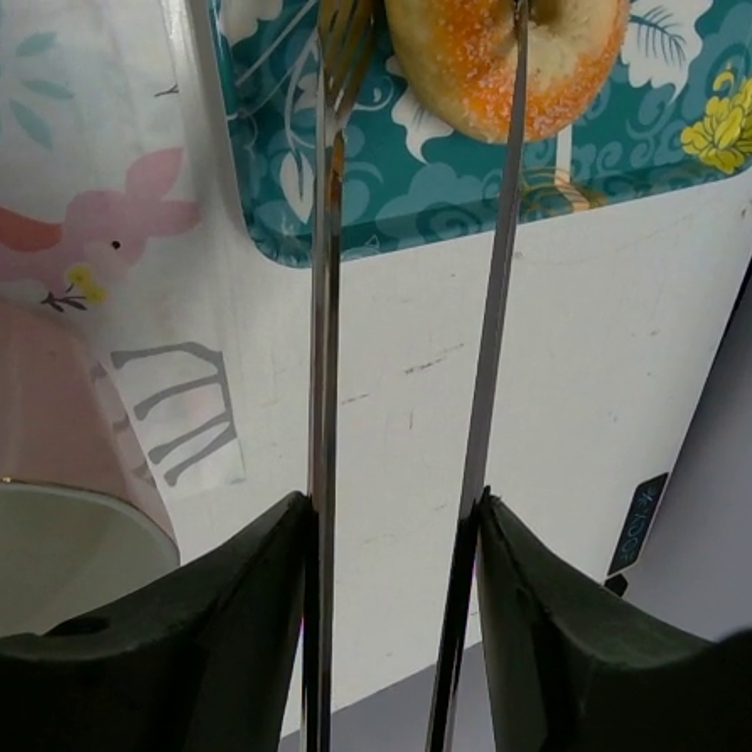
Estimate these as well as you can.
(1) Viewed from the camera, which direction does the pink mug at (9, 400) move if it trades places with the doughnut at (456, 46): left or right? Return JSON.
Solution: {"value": "right"}
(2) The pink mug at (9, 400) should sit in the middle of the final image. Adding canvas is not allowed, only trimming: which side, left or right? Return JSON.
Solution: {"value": "right"}
